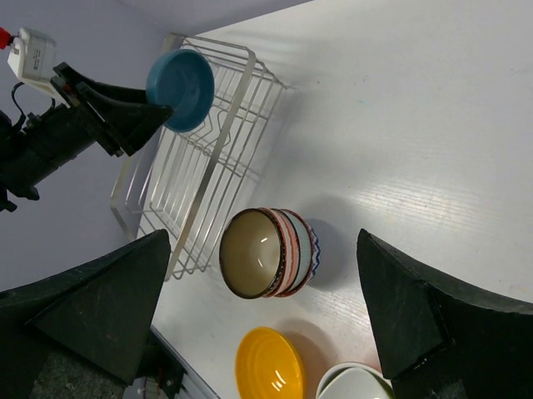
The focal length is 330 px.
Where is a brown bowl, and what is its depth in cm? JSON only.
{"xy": [252, 251], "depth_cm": 45.6}
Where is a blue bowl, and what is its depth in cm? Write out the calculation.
Location: (180, 82)
Endpoints: (160, 57), (204, 118)
Span in pixels = √((204 − 160)² + (118 − 57)²) = 75 px
Actual span ≈ 10.5 cm
Depth = focal length × actual span / span in pixels = 330 × 10.5 / 75 = 46.2 cm
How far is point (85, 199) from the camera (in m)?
0.819
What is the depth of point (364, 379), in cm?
34.3
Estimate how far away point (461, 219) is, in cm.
34.6
